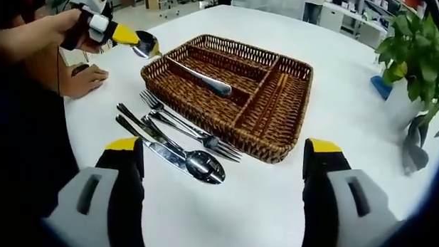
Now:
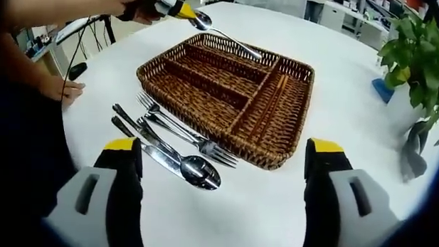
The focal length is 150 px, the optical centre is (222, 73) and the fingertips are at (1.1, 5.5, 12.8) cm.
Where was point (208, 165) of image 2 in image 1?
[213, 159]
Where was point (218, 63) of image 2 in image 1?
[219, 63]
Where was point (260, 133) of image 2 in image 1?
[262, 128]
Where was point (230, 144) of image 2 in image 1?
[234, 138]
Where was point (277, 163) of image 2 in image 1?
[280, 155]
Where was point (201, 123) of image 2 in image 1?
[205, 119]
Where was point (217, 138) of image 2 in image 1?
[221, 133]
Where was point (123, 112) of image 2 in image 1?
[127, 111]
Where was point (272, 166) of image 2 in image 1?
[275, 160]
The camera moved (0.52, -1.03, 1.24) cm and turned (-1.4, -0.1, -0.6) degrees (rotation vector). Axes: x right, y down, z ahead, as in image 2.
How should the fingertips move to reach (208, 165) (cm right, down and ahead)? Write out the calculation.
In image 1: (213, 159)
Lens distortion: too large to triangulate
Depth by eye ≈ 19.6 cm
Right of the camera ≈ -2.1 cm
Down from the camera ≈ 13.8 cm
From the fingertips = (right, down, depth) - fingertips = (-2.1, 13.8, 19.6) - (1.1, 5.5, 12.8) = (-3.2, 8.3, 6.8) cm
Between the fingers? no
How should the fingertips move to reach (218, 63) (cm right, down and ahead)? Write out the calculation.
In image 1: (219, 63)
Lens distortion: small
Without the rotation = (219, 63) rotated by (1.4, 0.1, 0.6) degrees = (219, 59)
Disparity in y = 59 - 63 = -4 px, too small to triangulate
Depth by eye ≈ 37.7 cm
Right of the camera = (x - centre x) × depth / focal length = (218 - 222) × 37.7 / 150 = -1.0 cm
Down from the camera = (y - centre y) × depth / focal length = (63 - 73) × 37.7 / 150 = -2.5 cm
From the fingertips = (right, down, depth) - fingertips = (-1.0, -2.5, 37.7) - (1.1, 5.5, 12.8) = (-2.1, -8.0, 24.9) cm
Between the fingers? no
